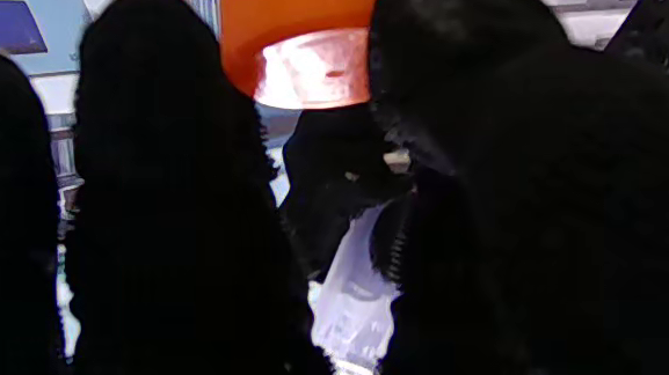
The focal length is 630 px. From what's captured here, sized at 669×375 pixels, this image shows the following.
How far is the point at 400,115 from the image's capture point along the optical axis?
8.6cm

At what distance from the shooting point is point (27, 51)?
27.37 inches

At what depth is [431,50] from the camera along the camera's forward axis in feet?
0.269

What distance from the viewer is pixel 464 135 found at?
0.074m

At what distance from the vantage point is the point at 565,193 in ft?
0.205

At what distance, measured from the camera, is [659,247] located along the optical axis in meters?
0.058

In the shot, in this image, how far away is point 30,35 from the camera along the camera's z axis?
700 millimetres

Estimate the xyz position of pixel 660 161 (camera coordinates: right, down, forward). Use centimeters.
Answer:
(2.9, -0.2, 6.0)

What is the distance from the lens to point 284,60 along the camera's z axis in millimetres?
106

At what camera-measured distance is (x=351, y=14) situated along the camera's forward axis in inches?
3.82
